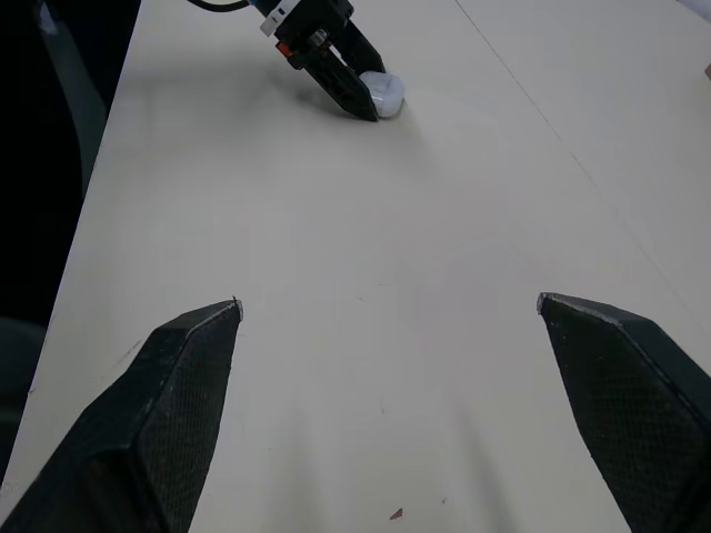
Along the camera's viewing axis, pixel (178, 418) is 6.7 cm out.
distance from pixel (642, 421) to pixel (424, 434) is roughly 15.5 cm
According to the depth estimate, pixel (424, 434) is 21.1 cm from the camera.
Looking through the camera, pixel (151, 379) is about 6.5 cm away.
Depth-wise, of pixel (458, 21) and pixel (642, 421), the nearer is pixel (642, 421).
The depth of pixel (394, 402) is 21.9 cm.
